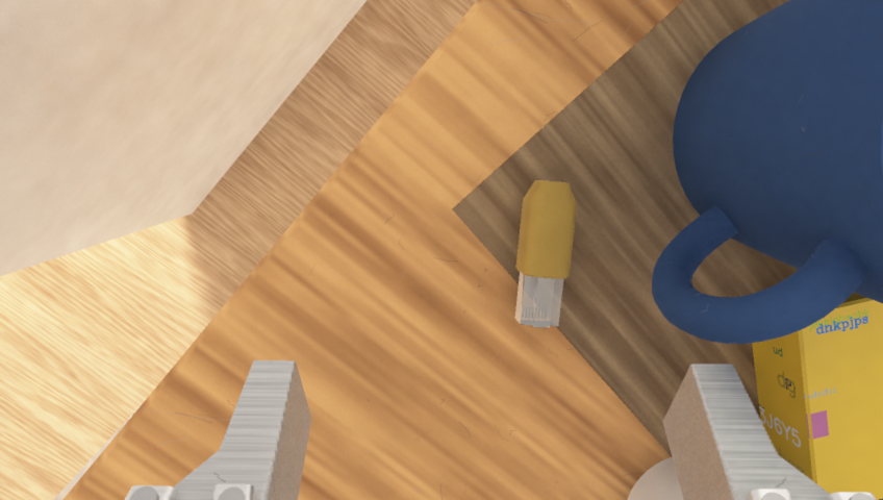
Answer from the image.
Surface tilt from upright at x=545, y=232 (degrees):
88
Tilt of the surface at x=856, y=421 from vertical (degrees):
90
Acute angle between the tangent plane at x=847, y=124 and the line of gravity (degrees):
2
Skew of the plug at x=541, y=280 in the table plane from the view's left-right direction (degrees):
85
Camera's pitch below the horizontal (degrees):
79
